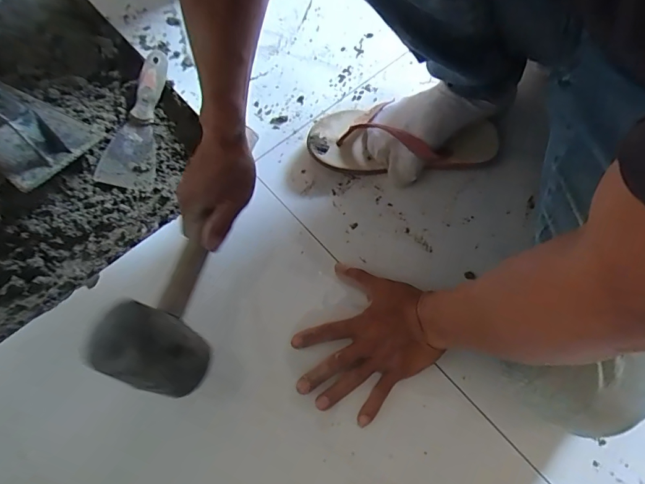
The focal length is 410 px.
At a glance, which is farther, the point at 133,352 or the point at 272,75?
the point at 272,75

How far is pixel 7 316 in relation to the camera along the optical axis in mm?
502

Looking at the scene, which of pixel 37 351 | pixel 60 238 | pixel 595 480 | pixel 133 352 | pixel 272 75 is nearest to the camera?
pixel 133 352

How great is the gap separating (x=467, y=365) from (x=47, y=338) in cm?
46.4

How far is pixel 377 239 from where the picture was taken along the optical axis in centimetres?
48.7

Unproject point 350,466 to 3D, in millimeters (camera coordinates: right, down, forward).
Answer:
(28, 220, 396)

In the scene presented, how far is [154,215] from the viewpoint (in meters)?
0.54

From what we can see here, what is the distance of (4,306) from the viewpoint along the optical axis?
50.3 cm

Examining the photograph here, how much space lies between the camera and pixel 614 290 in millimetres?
174

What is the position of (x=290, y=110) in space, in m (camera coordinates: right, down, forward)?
(-0.044, -0.185, 0.569)

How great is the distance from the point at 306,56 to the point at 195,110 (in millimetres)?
183

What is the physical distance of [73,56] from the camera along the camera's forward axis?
65.7 cm

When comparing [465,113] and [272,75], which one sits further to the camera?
[272,75]

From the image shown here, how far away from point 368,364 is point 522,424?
167mm

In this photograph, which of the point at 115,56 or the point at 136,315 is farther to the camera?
the point at 115,56

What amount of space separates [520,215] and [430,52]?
23.5 cm

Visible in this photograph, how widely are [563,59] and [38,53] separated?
2.434ft

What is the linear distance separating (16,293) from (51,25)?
1.561 feet

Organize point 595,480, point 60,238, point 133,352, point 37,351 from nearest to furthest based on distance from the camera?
point 133,352 → point 595,480 → point 37,351 → point 60,238

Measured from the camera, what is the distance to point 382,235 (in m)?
0.49

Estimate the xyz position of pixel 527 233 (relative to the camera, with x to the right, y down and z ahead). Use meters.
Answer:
(0.247, -0.010, 0.485)

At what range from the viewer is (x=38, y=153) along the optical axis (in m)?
0.51

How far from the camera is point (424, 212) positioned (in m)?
0.50
